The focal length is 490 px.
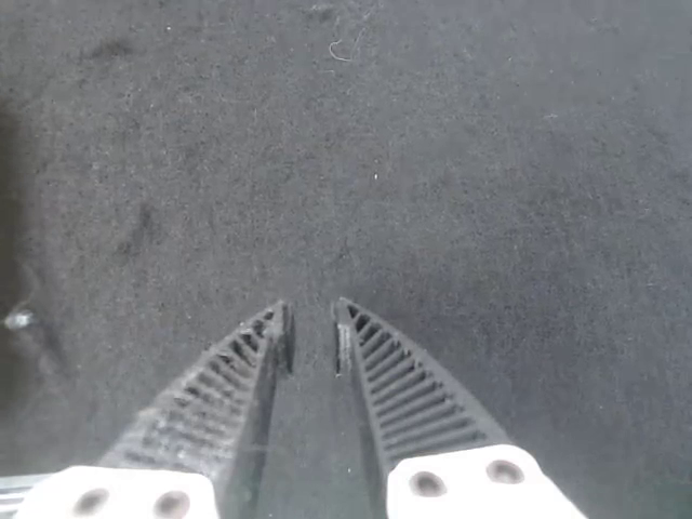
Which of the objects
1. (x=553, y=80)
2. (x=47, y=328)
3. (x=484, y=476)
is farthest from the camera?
(x=553, y=80)

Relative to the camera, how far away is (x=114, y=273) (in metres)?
0.175

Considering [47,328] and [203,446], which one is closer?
[203,446]

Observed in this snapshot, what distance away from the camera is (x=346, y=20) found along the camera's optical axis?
0.214 metres

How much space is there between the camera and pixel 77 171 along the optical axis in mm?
185

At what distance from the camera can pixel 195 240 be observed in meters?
0.180

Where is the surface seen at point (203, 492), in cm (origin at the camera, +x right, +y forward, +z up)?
(-2.0, 7.3, -3.5)

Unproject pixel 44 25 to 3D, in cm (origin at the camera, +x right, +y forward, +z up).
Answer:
(-12.1, 20.2, 9.4)

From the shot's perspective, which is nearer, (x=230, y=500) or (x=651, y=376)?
(x=230, y=500)

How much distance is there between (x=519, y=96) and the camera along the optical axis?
20.9 centimetres

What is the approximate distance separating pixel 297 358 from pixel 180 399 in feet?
0.256

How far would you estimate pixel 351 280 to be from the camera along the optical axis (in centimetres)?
18.0

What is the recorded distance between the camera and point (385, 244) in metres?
0.185

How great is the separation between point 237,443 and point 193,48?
0.173 meters

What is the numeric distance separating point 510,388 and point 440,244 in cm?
5.7

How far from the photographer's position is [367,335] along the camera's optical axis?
0.401ft

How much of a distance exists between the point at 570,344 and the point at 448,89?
0.113m

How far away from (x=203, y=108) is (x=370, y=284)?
0.317ft

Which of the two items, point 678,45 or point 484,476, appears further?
point 678,45

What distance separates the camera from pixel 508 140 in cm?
20.2

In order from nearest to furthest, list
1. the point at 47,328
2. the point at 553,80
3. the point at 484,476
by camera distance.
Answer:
1. the point at 484,476
2. the point at 47,328
3. the point at 553,80

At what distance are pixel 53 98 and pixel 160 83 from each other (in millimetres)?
41

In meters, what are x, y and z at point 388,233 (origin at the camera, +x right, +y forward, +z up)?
(0.019, 0.187, 0.007)
